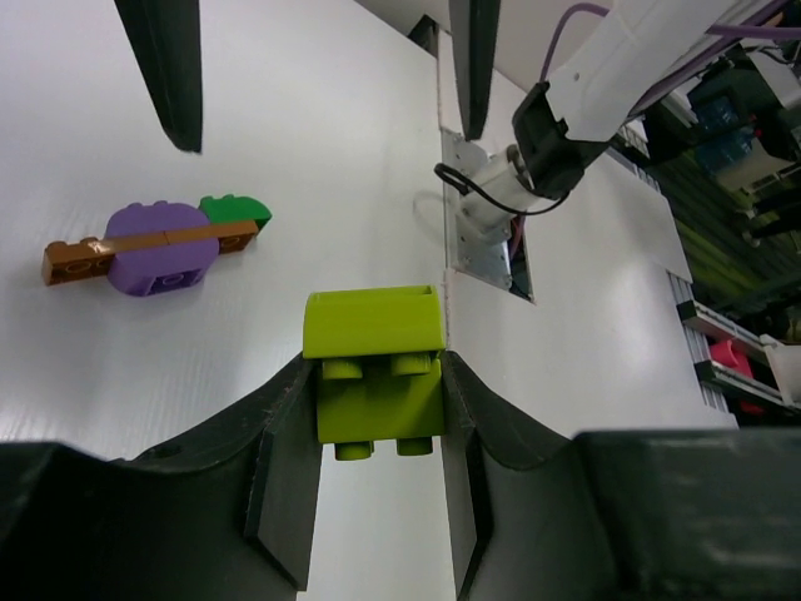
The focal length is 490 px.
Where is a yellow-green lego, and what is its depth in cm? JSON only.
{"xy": [377, 338], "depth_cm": 11.2}
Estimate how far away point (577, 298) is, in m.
0.630
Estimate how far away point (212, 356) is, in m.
0.323
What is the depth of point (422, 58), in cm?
64.1
